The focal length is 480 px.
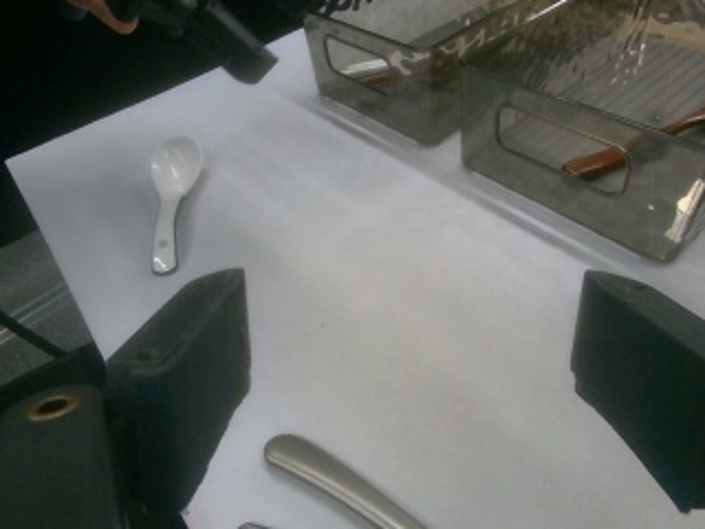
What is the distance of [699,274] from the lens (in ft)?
0.811

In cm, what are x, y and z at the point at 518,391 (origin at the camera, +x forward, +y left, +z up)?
(22.2, -7.8, -6.0)

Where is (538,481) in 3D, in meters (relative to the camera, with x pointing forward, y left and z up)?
(0.194, -0.077, -0.090)

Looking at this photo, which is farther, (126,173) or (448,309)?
(126,173)

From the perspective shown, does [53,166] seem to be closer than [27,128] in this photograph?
Yes

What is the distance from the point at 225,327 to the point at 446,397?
0.162 metres

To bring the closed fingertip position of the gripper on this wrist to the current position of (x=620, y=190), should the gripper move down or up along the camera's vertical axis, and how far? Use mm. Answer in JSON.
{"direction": "up", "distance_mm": 45}

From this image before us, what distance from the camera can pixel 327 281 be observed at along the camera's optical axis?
0.289 m

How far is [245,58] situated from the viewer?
238 millimetres

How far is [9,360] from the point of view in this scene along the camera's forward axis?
118.7 cm

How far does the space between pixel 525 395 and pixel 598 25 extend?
0.316 metres

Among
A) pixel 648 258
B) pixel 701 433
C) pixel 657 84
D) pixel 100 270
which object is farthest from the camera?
pixel 657 84

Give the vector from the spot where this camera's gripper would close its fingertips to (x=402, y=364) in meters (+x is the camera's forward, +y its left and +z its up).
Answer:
(0.130, -0.013, -0.044)

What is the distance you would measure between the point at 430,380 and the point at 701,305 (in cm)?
14.3

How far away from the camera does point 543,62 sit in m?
0.346

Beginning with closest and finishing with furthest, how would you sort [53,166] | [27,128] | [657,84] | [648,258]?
[648,258]
[657,84]
[53,166]
[27,128]

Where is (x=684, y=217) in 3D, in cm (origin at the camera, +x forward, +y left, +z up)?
(23.1, -16.5, 2.3)

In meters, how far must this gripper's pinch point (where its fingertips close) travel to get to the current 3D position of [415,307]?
0.155

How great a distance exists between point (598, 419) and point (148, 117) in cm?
45.0

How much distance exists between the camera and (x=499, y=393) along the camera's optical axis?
8.78 inches

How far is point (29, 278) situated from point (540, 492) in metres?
1.533

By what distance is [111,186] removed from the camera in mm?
395

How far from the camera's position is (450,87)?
33.4 cm

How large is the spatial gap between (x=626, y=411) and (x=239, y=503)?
0.584ft

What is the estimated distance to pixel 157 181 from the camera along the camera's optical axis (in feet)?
1.213

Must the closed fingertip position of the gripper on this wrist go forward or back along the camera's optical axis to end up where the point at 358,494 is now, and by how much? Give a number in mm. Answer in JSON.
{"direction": "forward", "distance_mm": 86}

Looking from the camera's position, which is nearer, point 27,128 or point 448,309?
point 448,309
